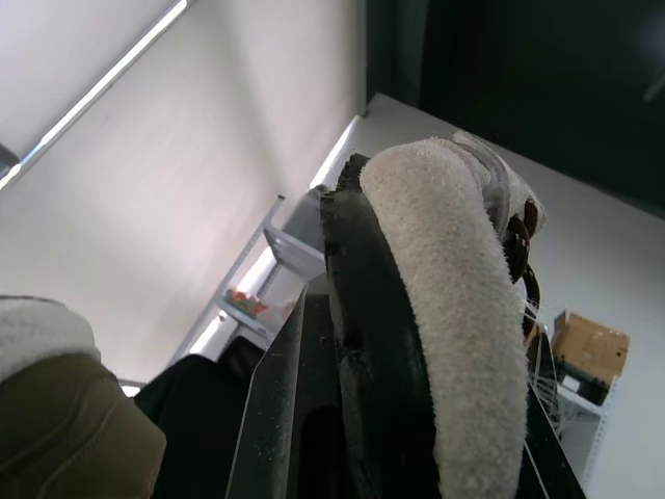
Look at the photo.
What's the depth of point [358, 251] in this frame? Round it. Say it as you would aloud.
Answer:
Three inches.
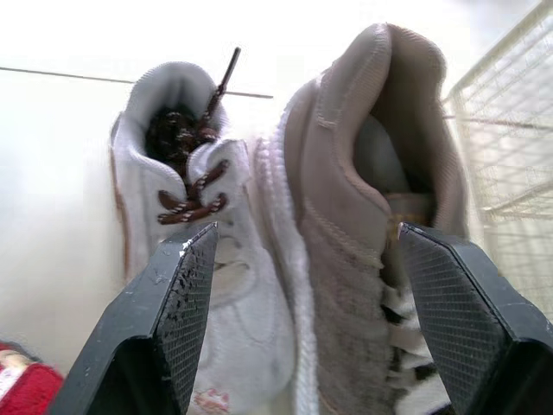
What's the depth of point [341, 253] in this frame? Round it. Say it as you would aloud.
Answer:
Six inches.
